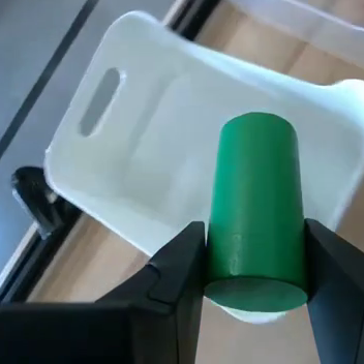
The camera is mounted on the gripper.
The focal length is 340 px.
(1) Width of the green block at x=253, y=218 please.
Solution: 2.6 cm
(2) how long the green block at x=253, y=218 is?
Solution: 6.2 cm
(3) Estimate how far the green block at x=253, y=218 lies from the white bin at x=197, y=147 in the physical scene.
Solution: 20.1 cm
(4) Give me the depth of the green block at x=253, y=218.
Solution: 9.1 cm
